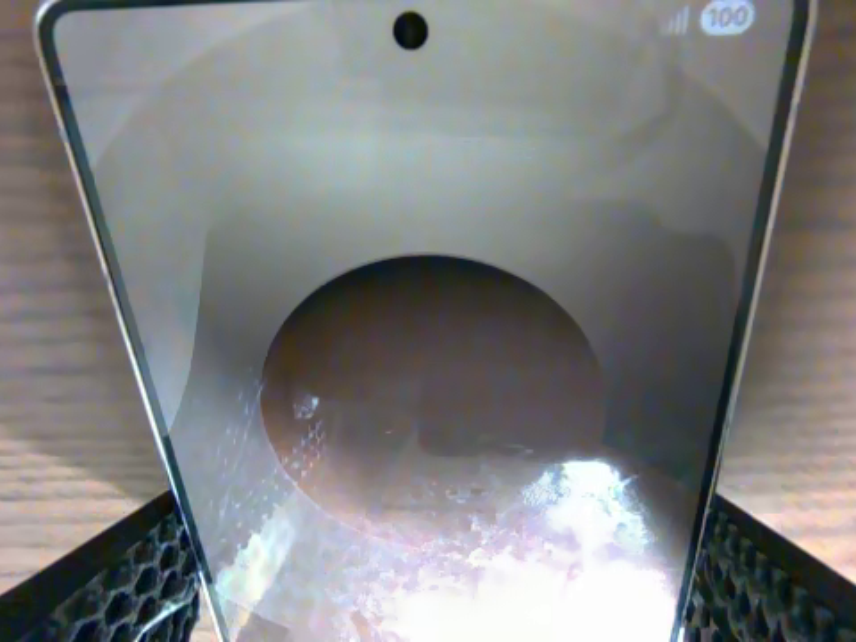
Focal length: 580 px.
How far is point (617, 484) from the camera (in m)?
0.078
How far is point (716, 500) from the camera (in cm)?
8.4
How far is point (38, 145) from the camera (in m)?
0.069
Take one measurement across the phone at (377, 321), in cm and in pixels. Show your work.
Physical span ≈ 7.5 cm
Edges: (120, 321), (749, 321)
Span in pixels = 749 - 120 = 629 px
